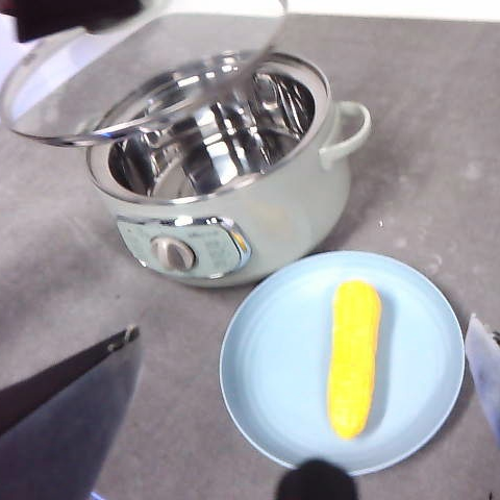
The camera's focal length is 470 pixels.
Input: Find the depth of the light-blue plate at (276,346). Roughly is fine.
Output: 42 cm
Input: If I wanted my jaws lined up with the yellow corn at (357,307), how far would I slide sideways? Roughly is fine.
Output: right 4 cm
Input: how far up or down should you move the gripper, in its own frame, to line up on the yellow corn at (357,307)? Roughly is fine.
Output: down 11 cm
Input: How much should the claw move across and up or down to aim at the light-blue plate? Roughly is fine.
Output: left 3 cm, then down 16 cm
